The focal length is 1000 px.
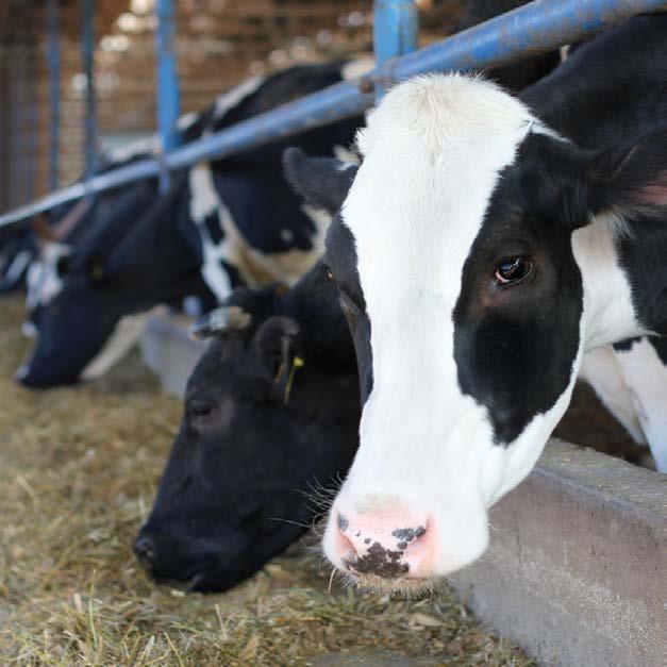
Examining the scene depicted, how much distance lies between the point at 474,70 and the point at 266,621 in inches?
63.1

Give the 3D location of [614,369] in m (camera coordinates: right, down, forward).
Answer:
(0.80, 0.10, 2.87)

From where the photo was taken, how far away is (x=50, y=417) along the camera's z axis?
17.8 ft

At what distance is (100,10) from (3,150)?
4.18 metres

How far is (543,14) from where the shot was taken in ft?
7.66

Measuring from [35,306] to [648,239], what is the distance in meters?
6.21

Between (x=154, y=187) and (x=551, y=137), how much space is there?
203 inches

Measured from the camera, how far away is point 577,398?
15.0 feet

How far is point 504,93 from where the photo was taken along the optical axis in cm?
209

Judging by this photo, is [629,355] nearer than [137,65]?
Yes

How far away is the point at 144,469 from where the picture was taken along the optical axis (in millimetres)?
4164

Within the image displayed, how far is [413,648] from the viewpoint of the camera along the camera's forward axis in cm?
251

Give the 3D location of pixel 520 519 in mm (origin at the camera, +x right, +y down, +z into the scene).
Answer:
(467, 464, 2500)

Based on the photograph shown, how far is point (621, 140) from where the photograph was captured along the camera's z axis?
7.25ft

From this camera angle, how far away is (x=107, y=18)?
12914 mm

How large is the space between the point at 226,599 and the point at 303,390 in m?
0.66

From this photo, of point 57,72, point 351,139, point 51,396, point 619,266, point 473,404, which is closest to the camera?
point 473,404

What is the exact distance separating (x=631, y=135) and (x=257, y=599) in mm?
1603

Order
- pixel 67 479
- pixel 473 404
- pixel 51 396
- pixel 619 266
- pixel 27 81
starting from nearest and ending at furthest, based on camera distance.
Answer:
pixel 473 404
pixel 619 266
pixel 67 479
pixel 51 396
pixel 27 81

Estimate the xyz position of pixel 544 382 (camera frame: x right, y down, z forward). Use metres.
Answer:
(0.40, 0.09, 1.90)

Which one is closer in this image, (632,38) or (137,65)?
(632,38)

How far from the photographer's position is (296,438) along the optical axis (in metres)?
3.08

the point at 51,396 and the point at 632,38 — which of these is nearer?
the point at 632,38
